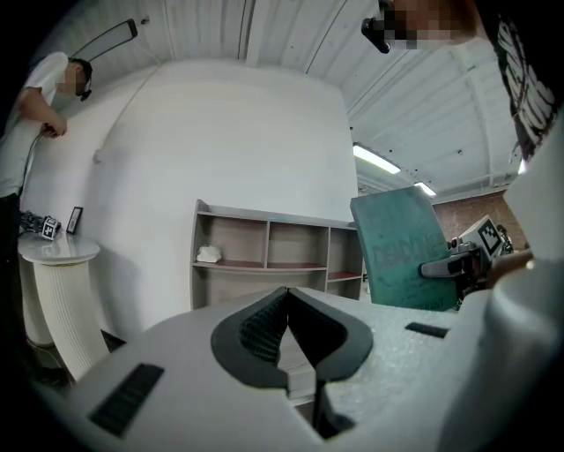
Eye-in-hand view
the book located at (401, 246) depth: 7 inches
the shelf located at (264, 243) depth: 23 inches
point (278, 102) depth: 31 inches
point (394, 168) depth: 70 inches
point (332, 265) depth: 31 inches
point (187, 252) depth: 22 inches
